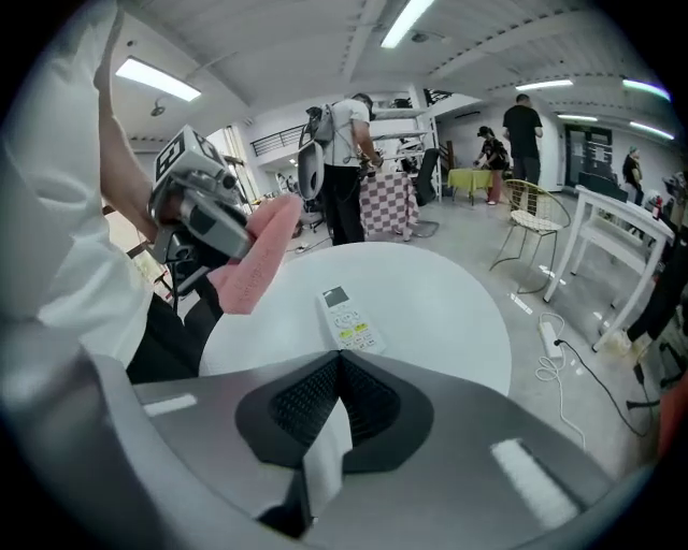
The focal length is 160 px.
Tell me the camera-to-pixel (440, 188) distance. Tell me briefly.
Pixel (440, 188) sits about 2872mm away.
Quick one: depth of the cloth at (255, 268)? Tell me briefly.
The depth is 128mm.
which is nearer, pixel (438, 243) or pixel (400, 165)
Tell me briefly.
Pixel (438, 243), it seems.
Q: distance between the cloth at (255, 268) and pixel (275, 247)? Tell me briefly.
Roughly 25mm.
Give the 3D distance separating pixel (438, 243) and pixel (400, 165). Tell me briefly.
roughly 2567mm
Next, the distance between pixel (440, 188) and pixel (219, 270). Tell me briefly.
Roughly 3876mm in a straight line.
